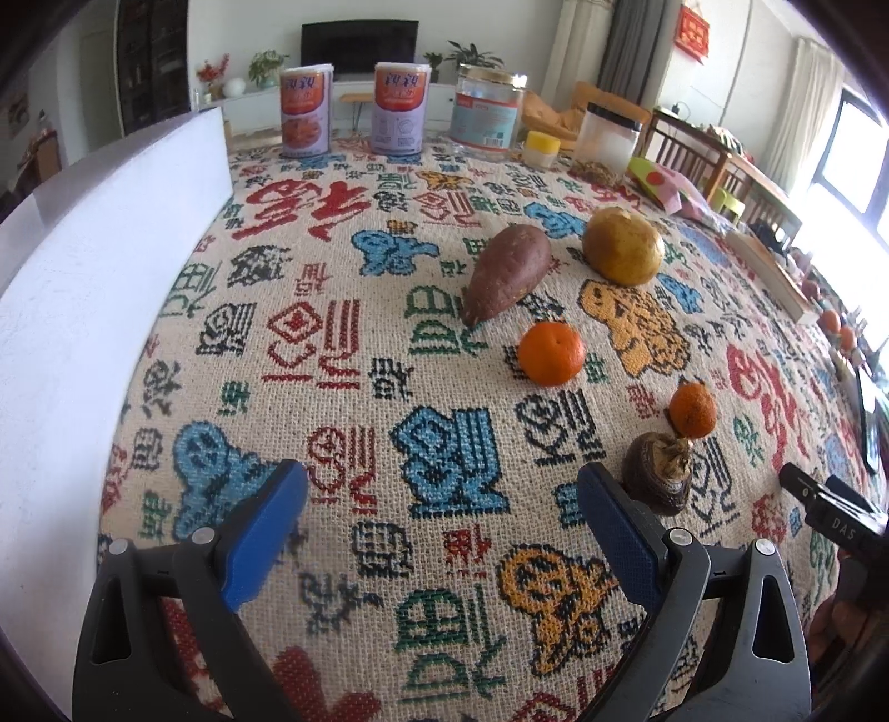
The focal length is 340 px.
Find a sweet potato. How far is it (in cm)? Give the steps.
Pixel: (514, 261)
Endpoints: (477, 259), (526, 294)
Size in the image = sqrt((526 - 477)^2 + (294 - 259)^2) = 60 px
Actual size: about 3.3 cm
Depth = focal length * actual size / size in the image = 340 * 3.3 / 60 = 18.7 cm
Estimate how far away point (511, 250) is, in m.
0.18
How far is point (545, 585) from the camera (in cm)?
11.0
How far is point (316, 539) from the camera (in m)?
0.11
